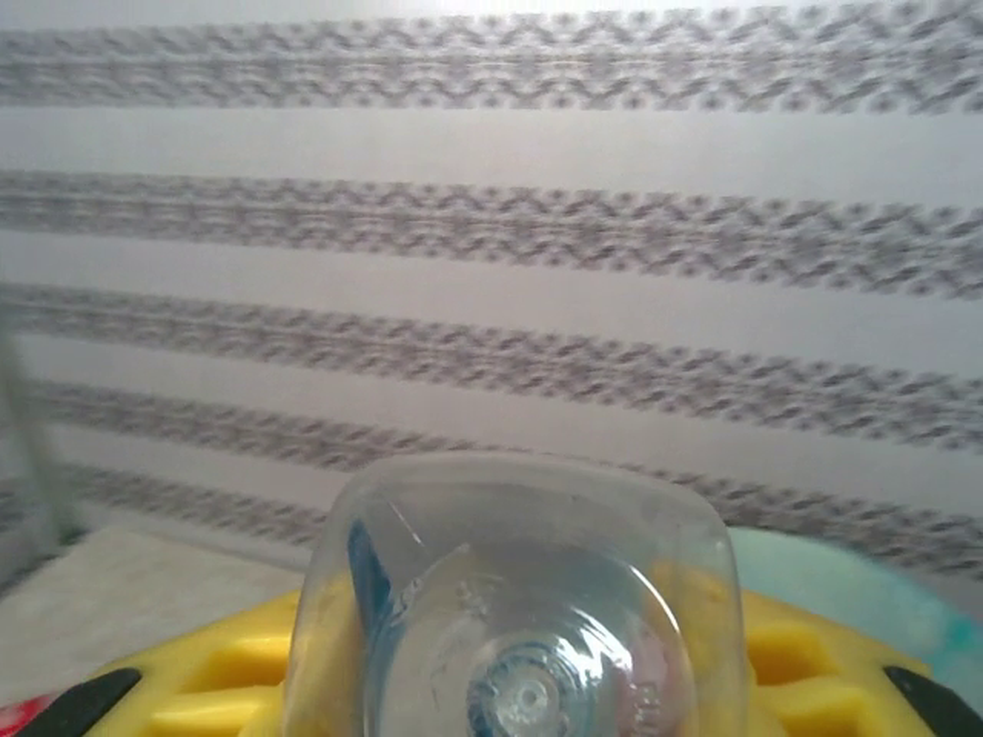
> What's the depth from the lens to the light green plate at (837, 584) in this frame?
40.6 centimeters.
